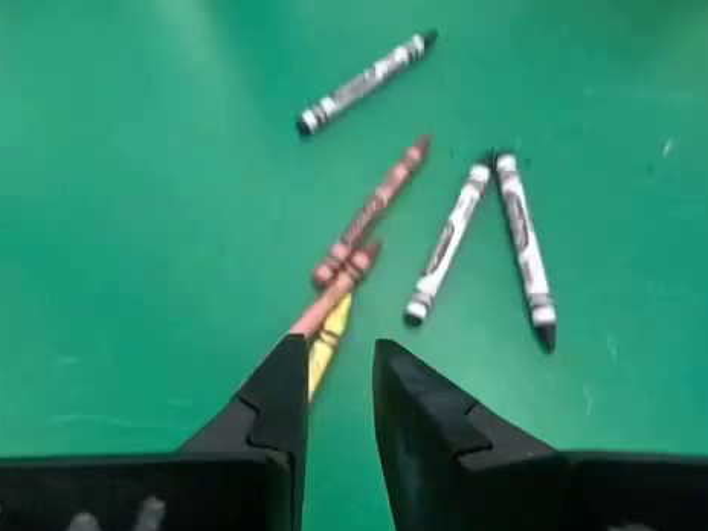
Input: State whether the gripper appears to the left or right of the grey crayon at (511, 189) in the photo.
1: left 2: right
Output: 1
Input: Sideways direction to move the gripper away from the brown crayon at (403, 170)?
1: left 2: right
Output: 1
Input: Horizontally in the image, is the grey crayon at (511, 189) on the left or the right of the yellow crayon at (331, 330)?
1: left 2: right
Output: 2
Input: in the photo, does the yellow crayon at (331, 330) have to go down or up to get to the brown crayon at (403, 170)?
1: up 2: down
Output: 1
